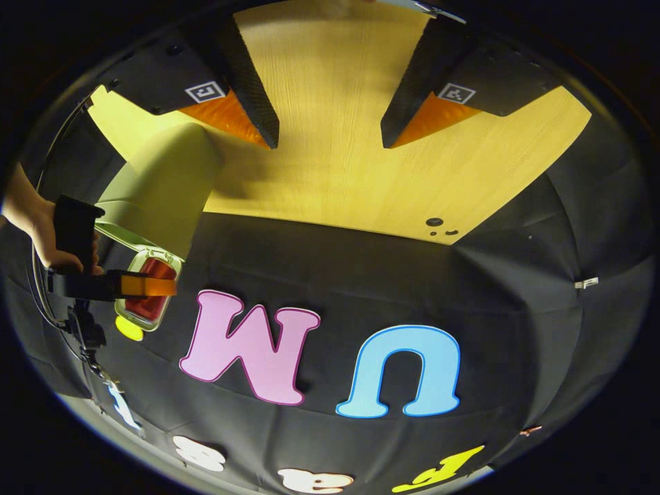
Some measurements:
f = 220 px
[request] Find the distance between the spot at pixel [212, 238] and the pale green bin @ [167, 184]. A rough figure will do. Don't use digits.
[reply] Thirty-six centimetres
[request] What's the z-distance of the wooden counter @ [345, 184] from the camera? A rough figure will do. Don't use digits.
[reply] Fifty-two centimetres
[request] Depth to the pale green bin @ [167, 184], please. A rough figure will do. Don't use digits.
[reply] Thirty centimetres
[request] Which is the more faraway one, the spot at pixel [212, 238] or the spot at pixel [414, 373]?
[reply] The spot at pixel [212, 238]
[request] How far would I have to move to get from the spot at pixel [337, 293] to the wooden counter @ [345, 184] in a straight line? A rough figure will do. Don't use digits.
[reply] Thirty-three centimetres
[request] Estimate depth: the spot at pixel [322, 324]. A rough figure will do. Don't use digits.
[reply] Fifty-five centimetres
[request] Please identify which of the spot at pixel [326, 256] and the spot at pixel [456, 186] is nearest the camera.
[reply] The spot at pixel [456, 186]
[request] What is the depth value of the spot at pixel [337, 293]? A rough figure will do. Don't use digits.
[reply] Fifty-nine centimetres
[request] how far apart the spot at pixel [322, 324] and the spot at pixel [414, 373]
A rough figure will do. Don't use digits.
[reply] Thirty centimetres
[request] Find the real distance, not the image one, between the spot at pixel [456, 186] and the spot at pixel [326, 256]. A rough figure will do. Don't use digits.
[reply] Forty-two centimetres
